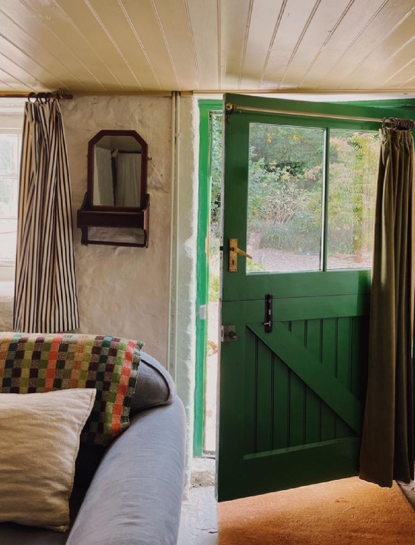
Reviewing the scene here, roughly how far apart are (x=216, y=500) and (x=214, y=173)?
1.80 meters

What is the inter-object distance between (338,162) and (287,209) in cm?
35

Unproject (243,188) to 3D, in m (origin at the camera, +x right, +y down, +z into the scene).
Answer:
(0.17, -0.39, 2.09)

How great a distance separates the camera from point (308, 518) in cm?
215

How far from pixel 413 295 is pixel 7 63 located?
7.15 ft

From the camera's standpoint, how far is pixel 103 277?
2424 mm

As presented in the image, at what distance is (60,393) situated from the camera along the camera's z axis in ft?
4.63

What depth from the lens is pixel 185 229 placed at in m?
2.42

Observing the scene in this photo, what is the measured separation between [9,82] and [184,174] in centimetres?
97

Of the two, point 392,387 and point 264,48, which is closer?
point 264,48

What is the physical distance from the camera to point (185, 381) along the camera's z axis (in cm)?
247

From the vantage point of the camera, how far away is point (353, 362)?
2328mm

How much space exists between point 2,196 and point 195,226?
1220 mm

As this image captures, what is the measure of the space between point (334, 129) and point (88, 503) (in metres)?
1.92

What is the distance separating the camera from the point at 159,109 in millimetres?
2357

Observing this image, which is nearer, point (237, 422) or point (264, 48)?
point (264, 48)

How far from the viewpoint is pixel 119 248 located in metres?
2.41

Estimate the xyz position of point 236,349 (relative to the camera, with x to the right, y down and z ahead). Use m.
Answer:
(0.14, 0.37, 2.13)

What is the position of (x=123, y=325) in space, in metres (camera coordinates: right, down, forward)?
(-0.46, 0.29, 2.44)

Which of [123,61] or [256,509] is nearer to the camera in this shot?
[123,61]

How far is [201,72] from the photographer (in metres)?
2.02
